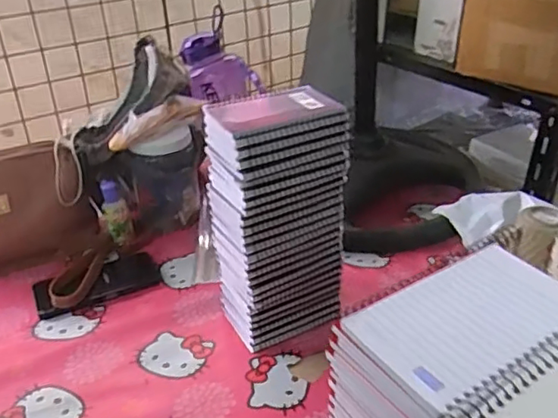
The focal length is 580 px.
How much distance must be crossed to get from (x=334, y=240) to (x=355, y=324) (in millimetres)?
361

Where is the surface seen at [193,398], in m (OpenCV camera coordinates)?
(-0.094, 0.210, 0.640)

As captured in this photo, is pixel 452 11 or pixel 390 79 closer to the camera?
pixel 452 11

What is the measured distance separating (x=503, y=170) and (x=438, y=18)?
13.05 inches

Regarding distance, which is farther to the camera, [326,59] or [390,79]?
[390,79]

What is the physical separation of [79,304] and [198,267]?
0.549ft

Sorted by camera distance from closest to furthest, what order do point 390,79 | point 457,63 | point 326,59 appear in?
point 457,63 → point 326,59 → point 390,79

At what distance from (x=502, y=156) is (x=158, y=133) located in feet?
2.331

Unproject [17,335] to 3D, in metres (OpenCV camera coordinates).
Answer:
(-0.330, 0.160, 0.730)

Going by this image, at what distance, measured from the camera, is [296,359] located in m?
0.682

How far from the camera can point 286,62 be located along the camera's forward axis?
47.57 inches

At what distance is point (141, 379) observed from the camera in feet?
2.172

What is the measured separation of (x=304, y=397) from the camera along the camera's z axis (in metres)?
0.635

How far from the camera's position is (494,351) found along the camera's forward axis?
0.996 ft

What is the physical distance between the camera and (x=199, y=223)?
911 mm

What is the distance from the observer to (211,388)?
651mm

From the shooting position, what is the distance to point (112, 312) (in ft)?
2.490

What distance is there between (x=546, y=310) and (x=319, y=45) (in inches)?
38.19

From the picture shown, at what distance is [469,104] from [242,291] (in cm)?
103.7

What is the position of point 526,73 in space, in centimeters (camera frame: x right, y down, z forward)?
(39.6, -21.7, 92.6)

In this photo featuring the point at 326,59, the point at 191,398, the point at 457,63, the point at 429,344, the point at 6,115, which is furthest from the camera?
the point at 326,59

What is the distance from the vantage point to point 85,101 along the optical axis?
0.992m

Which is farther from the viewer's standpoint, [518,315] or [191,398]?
[191,398]
